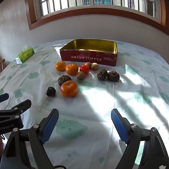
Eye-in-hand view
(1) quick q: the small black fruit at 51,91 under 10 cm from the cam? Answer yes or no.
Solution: no
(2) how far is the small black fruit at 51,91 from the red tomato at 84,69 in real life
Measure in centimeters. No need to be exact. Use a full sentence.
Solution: From the red tomato at 84,69 to the small black fruit at 51,91 it is 12 cm.
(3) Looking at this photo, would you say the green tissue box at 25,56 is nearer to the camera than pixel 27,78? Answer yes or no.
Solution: no
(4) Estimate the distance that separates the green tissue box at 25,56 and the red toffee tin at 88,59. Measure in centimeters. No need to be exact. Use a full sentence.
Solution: The distance of the green tissue box at 25,56 from the red toffee tin at 88,59 is about 44 cm.
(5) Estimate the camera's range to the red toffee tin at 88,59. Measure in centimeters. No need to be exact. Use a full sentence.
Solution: The camera sees the red toffee tin at 88,59 at a depth of 29 cm.
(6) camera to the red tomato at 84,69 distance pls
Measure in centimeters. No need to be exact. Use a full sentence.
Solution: From the viewpoint of this photo, the red tomato at 84,69 is 24 cm away.
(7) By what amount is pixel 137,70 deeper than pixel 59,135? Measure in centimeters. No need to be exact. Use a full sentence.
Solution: Seen from the camera, pixel 137,70 lies further off than pixel 59,135 by about 13 cm.
